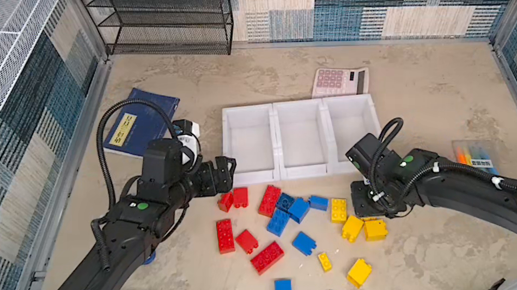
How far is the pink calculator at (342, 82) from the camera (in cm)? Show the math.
Real size ≈ 15.1 cm
Edges: (314, 82), (370, 82)
Size in the image = 370 - 314 = 56 px
Focal length ≈ 410 px
Distance from the camera = focal length · real size / size in the image = 410 · 15.1 / 56 = 110.6 cm
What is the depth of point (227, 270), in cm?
83.4
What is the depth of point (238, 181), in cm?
94.2
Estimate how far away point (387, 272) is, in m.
0.83
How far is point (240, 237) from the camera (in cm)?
86.5
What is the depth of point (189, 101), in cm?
110.5
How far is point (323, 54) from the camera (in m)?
1.20
